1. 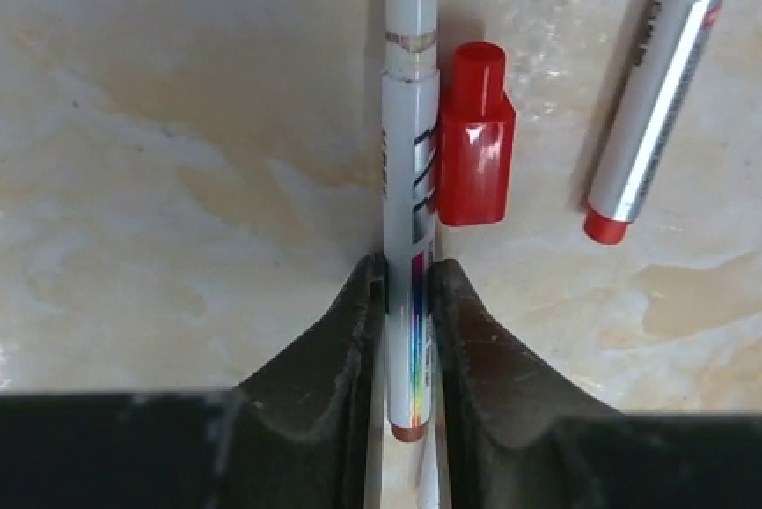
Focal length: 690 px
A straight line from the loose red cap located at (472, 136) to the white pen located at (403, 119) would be 1.3 centimeters long.
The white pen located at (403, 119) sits 11.9 centimeters from the camera.
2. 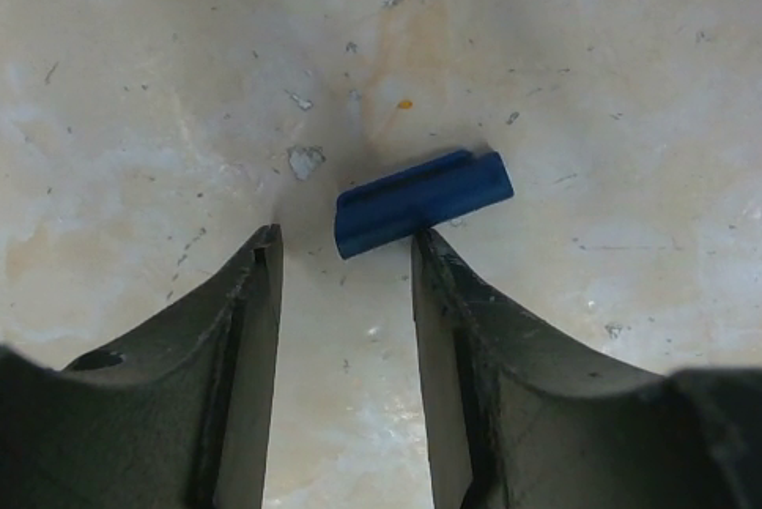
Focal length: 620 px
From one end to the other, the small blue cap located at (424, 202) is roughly 4.1 centimeters.
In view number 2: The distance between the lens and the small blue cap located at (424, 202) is 13.7 centimeters.
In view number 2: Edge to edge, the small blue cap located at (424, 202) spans 1.4 centimeters.
